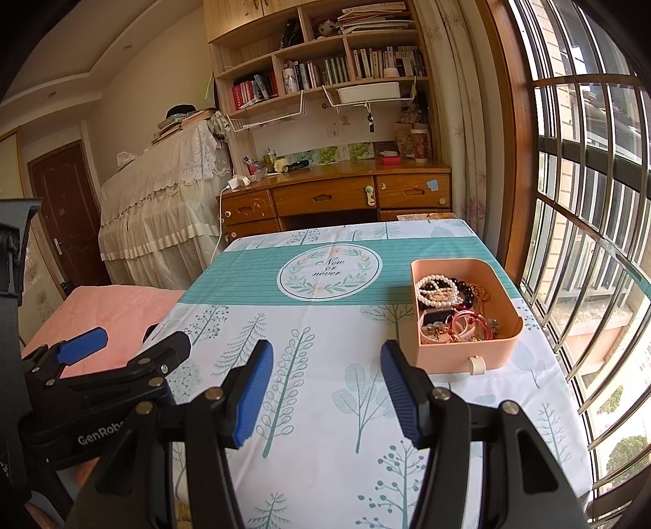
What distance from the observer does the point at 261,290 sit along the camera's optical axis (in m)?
0.461

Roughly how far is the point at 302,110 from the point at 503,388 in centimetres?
139.3

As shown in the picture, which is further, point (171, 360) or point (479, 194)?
point (479, 194)

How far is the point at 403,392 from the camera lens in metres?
0.084

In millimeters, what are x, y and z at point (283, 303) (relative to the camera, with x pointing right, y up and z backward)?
(-72, -38, -415)

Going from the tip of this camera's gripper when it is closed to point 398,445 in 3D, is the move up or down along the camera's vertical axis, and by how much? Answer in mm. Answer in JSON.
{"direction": "down", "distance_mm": 118}

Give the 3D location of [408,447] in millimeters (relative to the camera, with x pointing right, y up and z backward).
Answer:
(76, -156, -185)

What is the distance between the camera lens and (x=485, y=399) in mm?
201

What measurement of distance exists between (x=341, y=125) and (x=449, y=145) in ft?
2.541

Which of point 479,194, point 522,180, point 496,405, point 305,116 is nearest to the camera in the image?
point 496,405

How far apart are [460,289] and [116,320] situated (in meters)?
1.101

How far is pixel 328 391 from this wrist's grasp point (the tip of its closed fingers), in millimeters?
156

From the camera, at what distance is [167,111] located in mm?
1184

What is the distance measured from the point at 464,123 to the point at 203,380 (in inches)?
45.44

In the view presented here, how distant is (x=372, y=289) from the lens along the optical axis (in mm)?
403

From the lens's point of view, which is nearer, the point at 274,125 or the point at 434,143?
the point at 434,143

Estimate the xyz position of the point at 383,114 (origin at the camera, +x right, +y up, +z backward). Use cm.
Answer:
(34.4, 100.8, -124.4)

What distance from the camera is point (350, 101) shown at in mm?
999

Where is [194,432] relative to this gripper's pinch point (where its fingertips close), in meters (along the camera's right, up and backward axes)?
(-0.041, -0.009, 0.072)

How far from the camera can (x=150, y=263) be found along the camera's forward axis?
143.5cm

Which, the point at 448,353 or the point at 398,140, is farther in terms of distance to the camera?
the point at 398,140

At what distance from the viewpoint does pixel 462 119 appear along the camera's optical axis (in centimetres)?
74.0

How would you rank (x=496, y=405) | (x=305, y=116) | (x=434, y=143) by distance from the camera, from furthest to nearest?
(x=305, y=116) → (x=434, y=143) → (x=496, y=405)

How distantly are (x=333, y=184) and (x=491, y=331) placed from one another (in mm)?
962

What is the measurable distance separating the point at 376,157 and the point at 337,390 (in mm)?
1492

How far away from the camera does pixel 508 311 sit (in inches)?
9.92

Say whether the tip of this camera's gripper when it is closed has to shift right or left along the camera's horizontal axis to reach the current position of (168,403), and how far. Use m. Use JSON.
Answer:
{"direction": "left", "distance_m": 0.068}
